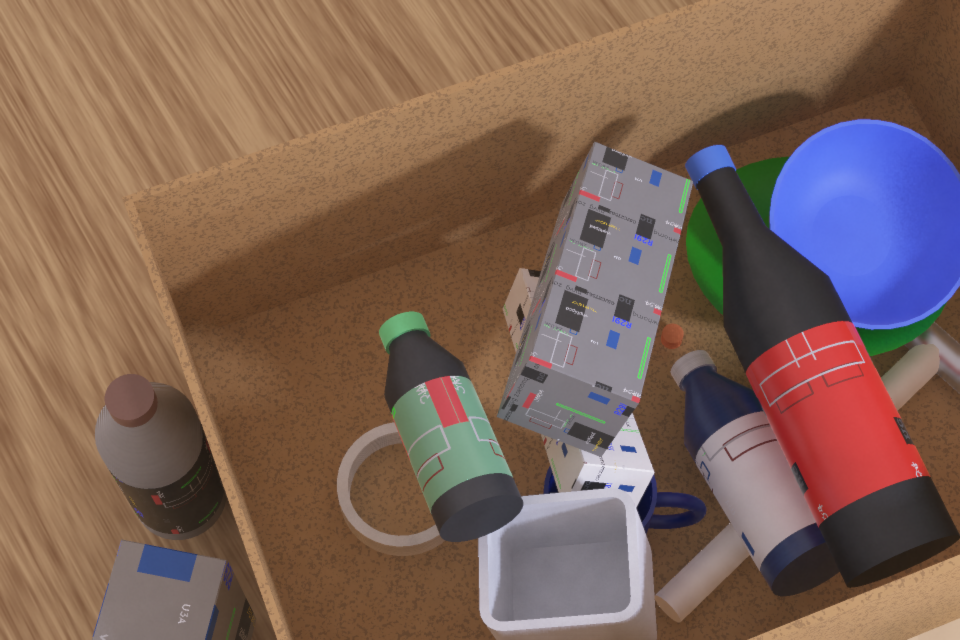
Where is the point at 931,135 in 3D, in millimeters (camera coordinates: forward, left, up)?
(1330, -350, 143)

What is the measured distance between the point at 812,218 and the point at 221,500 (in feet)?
1.539

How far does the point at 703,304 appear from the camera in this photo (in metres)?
1.274

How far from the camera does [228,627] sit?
42.79 inches

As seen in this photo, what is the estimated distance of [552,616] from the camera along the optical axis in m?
1.091

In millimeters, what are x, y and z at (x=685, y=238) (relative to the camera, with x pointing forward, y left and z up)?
(1296, -155, 62)

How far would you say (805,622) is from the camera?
0.958m

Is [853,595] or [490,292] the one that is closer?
[853,595]

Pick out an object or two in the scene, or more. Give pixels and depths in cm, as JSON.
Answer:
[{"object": "cap", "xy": [672, 336], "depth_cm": 125.1}, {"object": "bin", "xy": [569, 570], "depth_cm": 110.2}]

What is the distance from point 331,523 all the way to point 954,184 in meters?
0.504

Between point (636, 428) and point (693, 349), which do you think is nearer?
point (636, 428)

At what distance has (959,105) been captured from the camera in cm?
126.8

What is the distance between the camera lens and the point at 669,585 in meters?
1.167

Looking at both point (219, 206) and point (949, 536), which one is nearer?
point (949, 536)

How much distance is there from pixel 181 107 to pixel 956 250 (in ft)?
1.964

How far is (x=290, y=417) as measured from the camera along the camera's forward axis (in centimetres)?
123.8

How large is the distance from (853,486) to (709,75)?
0.327 m

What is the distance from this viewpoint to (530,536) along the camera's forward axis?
1.094 m
